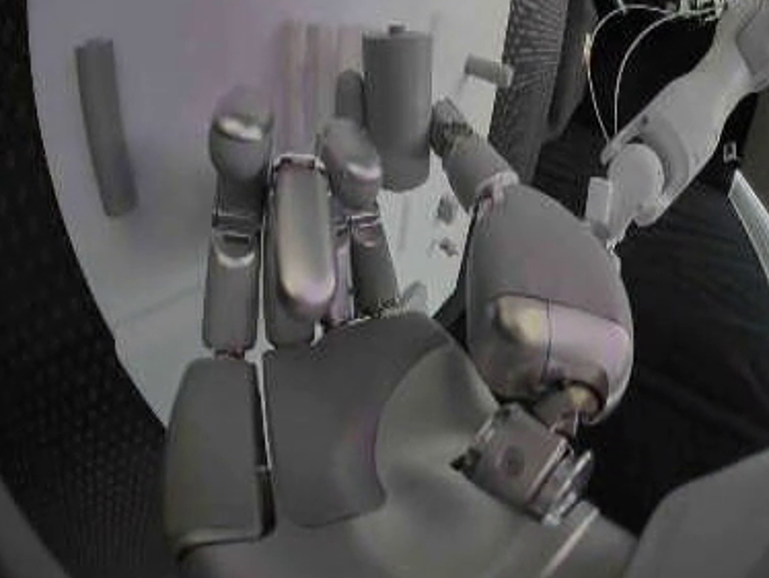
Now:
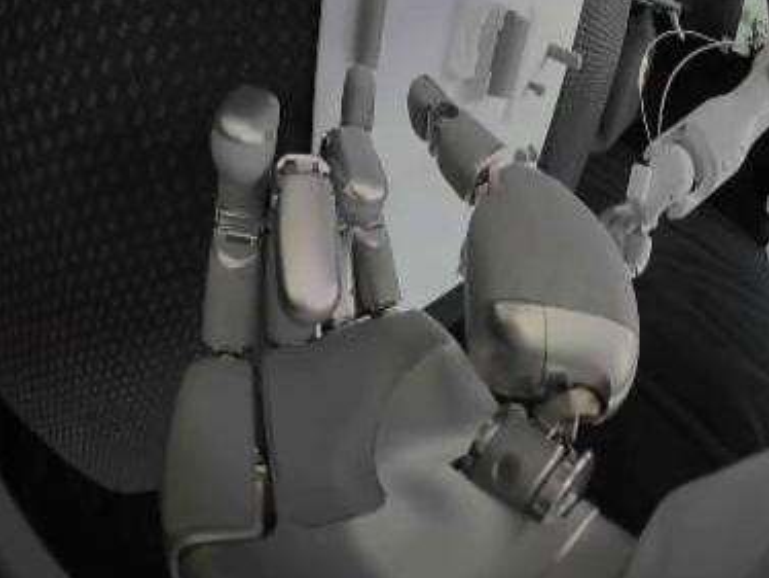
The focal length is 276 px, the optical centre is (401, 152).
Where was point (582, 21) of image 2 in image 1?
[515, 15]
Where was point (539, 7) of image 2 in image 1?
[452, 13]
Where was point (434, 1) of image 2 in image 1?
[239, 56]
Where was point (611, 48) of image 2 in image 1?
[553, 38]
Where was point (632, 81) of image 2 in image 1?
[576, 62]
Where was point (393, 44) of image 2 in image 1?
[179, 148]
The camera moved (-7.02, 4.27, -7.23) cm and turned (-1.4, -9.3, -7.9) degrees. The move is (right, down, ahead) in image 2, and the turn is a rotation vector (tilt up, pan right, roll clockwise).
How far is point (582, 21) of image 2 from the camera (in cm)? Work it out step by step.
Same point in image 1: (515, 15)
Lens distortion: too large to triangulate
Depth ≈ 36.8 cm
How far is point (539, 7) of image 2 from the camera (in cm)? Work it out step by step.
Same point in image 1: (452, 13)
Lens distortion: too large to triangulate
Depth ≈ 26.5 cm
